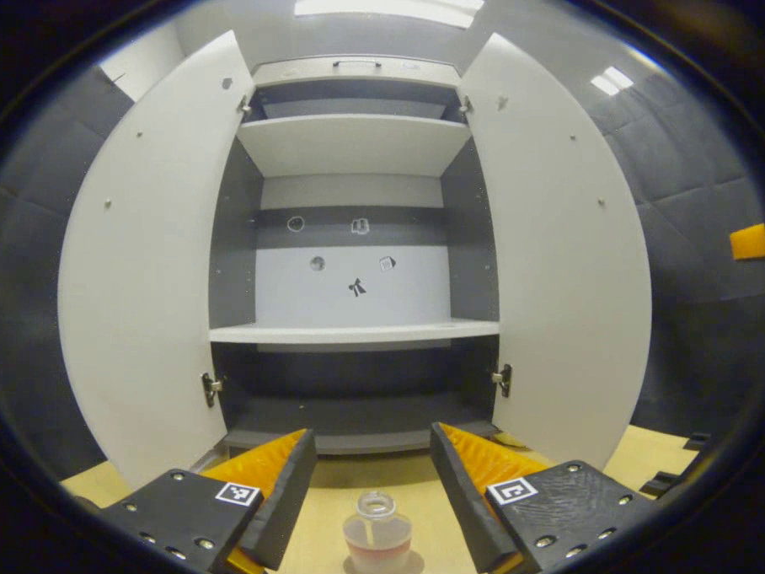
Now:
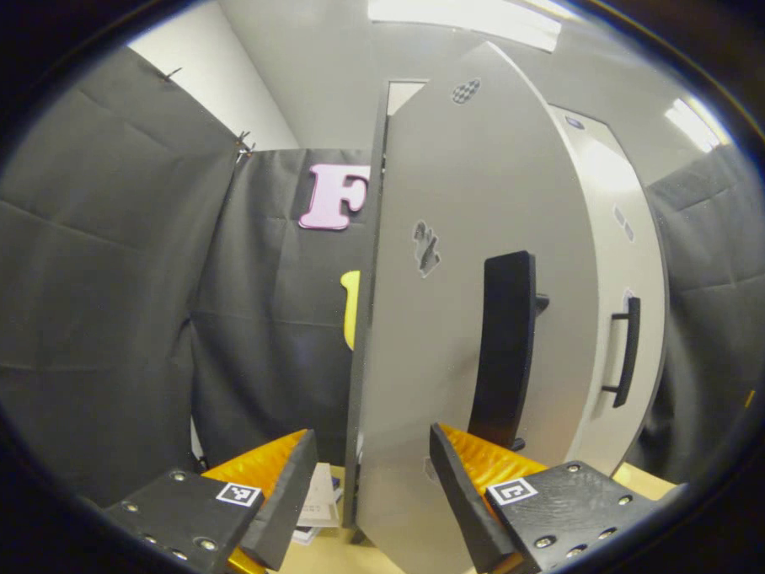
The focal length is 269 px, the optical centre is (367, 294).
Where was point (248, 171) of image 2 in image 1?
hidden
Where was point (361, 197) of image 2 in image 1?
hidden
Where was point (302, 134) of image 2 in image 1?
hidden
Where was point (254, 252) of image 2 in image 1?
hidden
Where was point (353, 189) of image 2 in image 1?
hidden
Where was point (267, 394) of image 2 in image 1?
hidden
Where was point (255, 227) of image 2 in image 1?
hidden
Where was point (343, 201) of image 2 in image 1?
hidden
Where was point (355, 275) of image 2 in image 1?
hidden
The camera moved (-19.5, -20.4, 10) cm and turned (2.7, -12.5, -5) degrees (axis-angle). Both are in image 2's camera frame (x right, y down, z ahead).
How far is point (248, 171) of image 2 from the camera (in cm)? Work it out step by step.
Match in image 1: hidden, so can't triangulate
Depth: about 97.8 cm
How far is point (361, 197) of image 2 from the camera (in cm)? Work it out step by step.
Match in image 1: hidden, so can't triangulate
Depth: about 95.4 cm
